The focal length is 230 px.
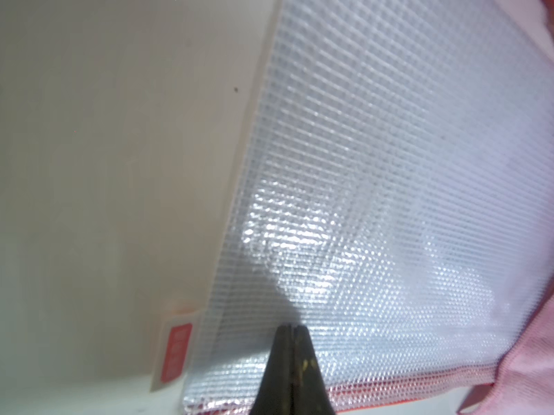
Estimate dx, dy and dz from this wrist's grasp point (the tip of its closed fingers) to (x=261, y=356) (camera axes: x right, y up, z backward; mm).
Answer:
(-13, -8, -2)

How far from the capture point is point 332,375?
113 mm

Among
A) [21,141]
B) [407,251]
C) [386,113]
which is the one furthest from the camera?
[407,251]

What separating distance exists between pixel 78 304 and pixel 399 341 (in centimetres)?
13.6

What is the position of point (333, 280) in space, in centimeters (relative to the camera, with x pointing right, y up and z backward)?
(2.4, -2.9, -9.5)

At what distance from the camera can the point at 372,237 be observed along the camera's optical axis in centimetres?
9.1

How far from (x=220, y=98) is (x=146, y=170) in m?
0.026

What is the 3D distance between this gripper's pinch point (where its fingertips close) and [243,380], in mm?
27

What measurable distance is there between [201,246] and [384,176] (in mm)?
68

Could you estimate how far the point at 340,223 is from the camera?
0.283 ft

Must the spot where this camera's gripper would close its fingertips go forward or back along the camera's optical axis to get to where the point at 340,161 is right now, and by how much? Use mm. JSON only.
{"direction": "back", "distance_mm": 18}

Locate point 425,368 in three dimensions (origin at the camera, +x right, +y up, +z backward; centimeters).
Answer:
(8.8, -9.0, -13.3)

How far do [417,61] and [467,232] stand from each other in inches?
3.10

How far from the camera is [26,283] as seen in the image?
6.4cm

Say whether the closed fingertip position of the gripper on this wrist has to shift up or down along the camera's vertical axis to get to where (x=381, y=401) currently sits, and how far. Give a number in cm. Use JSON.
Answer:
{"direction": "down", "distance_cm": 5.3}

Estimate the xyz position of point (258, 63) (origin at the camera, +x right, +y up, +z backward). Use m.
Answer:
(-0.005, 0.035, -0.061)

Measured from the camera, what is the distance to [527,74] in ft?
0.281

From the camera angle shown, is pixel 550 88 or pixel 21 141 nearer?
pixel 21 141

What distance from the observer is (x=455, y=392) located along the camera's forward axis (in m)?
0.154

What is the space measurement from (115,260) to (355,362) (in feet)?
0.374

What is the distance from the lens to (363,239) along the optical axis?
9.1 cm

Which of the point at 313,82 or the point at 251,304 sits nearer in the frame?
the point at 313,82

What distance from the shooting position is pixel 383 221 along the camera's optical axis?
9.0 cm

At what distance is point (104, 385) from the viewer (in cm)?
8.2

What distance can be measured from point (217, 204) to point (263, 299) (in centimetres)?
4.0

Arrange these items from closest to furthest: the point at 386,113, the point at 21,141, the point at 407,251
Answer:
the point at 21,141, the point at 386,113, the point at 407,251

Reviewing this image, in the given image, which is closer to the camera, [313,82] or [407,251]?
[313,82]
